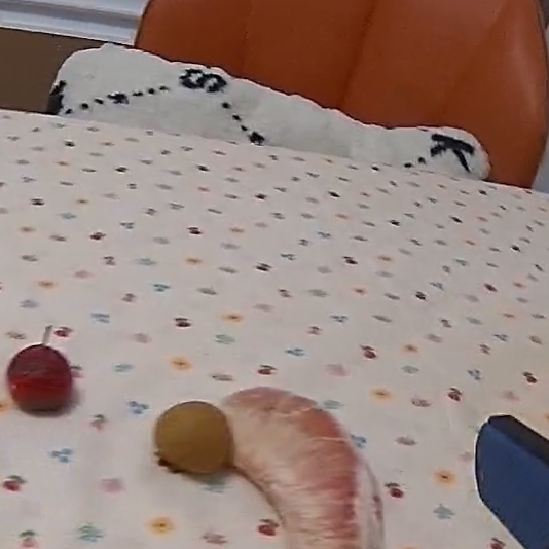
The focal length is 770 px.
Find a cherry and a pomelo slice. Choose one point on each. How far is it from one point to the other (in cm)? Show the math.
Cherry: at (36, 377), depth ≈ 27.3 cm
Pomelo slice: at (319, 501), depth ≈ 24.9 cm
Difference in the image plane ≈ 10.8 cm
Depth difference = 27.3 - 24.9 = 2.4 cm
Total distance = √(difference in the image plane² + depth difference²) = √(10.8² + 2.4²) = 11.1 cm
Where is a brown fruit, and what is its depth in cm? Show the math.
Position in the image: (192, 436)
Edge pixels: (153, 444), (232, 435)
Apparent span = √((232 - 153)² + (444 - 435)²) = 80 px
Real span ≈ 2.8 cm
Distance = focal length · real span / apparent span = 770 · 2.8 / 80 = 26.9 cm
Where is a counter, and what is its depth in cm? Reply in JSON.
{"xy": [134, 254], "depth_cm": 39.2}
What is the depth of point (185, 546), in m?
0.239
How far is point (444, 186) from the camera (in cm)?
56.6
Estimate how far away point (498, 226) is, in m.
0.524
